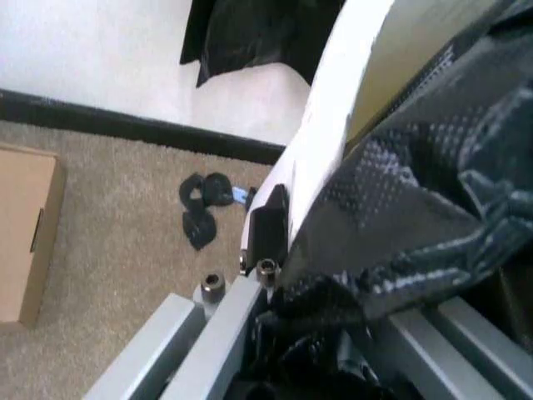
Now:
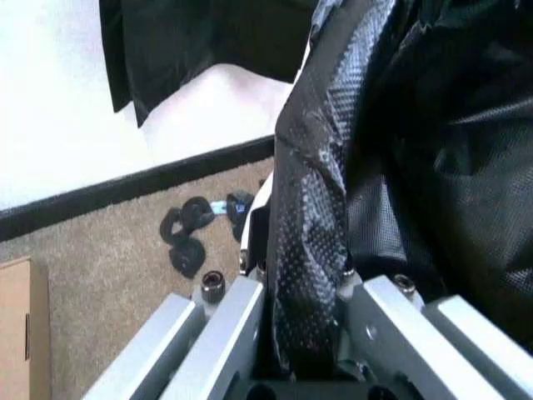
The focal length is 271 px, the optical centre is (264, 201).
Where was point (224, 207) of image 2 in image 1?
[244, 197]
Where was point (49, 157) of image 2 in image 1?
[101, 70]
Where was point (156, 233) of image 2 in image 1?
[175, 190]
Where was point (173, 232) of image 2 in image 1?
[192, 197]
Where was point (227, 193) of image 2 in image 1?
[251, 186]
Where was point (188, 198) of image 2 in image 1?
[213, 172]
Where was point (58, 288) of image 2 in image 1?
[73, 196]
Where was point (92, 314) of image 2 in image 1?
[97, 237]
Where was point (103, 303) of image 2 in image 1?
[110, 232]
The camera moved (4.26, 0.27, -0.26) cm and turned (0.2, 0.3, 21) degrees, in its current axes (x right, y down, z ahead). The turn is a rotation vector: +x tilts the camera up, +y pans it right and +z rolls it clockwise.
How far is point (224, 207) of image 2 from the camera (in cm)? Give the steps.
Same point in image 1: (244, 197)
Lens distortion: small
Without the rotation = (244, 197) rotated by (-0.2, -0.3, -21) degrees = (243, 206)
Disparity in x = 243 - 224 = 19 px
Pixels from centre = 243 - 264 = -21 px
Depth = (focal length · move right - pixels from centre · move ahead) / disparity = (271 · 4.26 - (-21) · (-0.26)) / 19 = (1154.46 - 5.46) / 19 = 1149 / 19 = 60.5 cm
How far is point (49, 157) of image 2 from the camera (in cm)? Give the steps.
Same point in image 1: (101, 70)
Lens distortion: small, but non-square pixels can throw off triangulation
Depth by eye ≈ 41.9 cm
